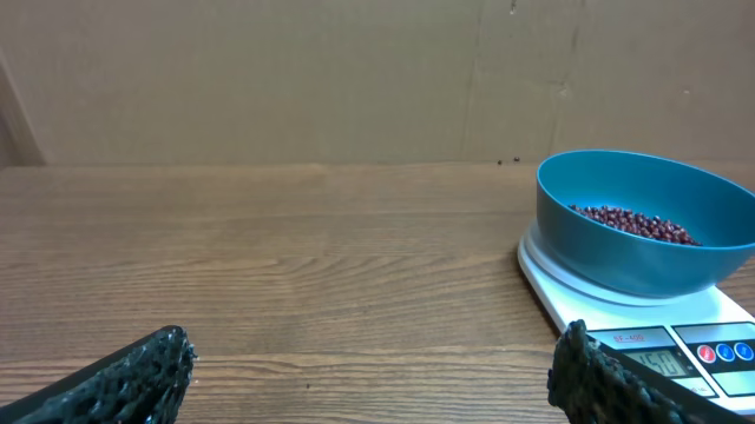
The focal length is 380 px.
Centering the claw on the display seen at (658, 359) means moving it 198 mm right and 138 mm down.
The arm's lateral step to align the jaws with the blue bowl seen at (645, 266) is 192 mm right.
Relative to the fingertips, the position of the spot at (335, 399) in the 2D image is lower.
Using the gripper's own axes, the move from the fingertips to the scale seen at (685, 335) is 230 mm right, 134 mm down and 144 mm forward.
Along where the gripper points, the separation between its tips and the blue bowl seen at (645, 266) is 158 mm.
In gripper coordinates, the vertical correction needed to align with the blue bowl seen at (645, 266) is 82 mm down.
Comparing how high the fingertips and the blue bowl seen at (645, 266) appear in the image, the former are lower.
